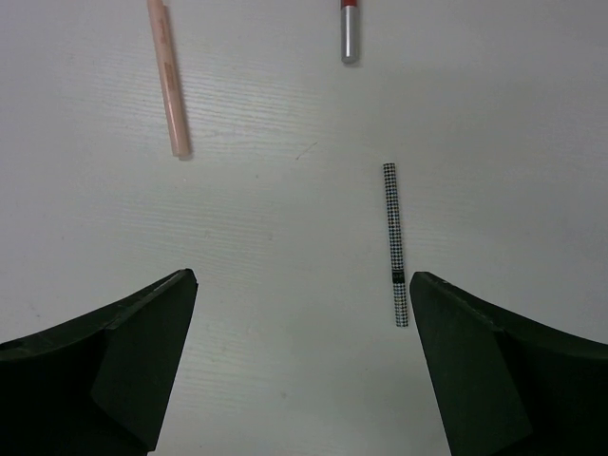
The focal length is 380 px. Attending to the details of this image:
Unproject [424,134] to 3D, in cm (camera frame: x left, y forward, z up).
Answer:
(-9.7, 29.2, 7.2)

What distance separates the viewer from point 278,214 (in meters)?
0.303

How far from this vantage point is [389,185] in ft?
0.951

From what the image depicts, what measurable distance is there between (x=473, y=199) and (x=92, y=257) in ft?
1.041

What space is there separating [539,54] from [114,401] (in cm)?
34.6

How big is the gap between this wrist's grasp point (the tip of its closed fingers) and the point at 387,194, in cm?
16.5

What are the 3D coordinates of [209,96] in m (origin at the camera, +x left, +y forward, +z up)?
(0.075, 0.306, 0.107)

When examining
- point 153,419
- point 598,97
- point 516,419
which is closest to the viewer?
point 516,419

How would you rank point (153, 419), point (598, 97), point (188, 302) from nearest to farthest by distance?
1. point (153, 419)
2. point (188, 302)
3. point (598, 97)

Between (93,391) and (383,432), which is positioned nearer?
(93,391)

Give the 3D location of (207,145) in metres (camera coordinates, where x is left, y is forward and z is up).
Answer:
(0.076, 0.307, 0.066)

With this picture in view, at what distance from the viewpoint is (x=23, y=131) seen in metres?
0.320

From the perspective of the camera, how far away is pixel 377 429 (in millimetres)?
300

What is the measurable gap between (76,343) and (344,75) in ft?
0.902

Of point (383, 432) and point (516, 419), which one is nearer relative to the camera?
point (516, 419)

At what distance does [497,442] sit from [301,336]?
229mm

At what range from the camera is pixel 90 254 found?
0.318 meters

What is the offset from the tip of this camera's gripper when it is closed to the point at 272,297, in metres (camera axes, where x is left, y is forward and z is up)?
(0.023, 0.156, -0.037)

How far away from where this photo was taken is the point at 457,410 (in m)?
0.104

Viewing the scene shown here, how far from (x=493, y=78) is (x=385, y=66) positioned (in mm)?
84

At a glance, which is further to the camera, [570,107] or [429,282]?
[570,107]

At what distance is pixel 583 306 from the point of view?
284 mm

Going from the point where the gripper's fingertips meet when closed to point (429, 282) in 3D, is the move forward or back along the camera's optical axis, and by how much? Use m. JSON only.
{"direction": "back", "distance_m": 0.022}

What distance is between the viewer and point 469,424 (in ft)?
0.314

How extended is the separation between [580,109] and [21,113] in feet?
1.499

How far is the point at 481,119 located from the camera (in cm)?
28.8

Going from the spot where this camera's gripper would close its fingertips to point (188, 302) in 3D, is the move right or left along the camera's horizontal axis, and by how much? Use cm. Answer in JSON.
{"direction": "left", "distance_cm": 4.3}
